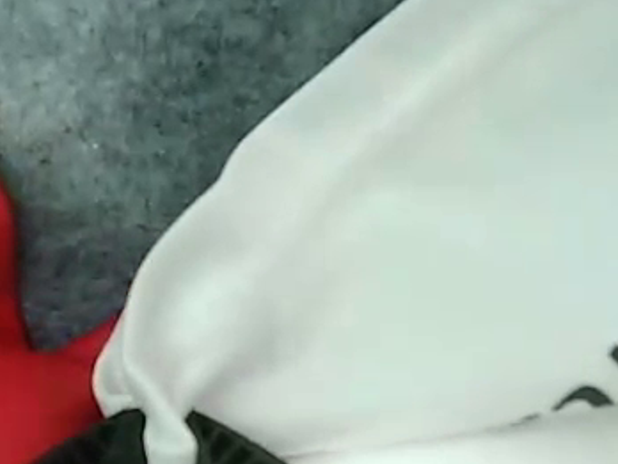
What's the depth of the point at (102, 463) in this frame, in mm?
110 millimetres
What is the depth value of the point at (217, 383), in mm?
135 millimetres
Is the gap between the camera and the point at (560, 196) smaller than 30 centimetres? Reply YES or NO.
YES
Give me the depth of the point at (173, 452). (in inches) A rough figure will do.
5 inches
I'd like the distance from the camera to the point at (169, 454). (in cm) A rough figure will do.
12 centimetres
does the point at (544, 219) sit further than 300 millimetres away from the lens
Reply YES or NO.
NO
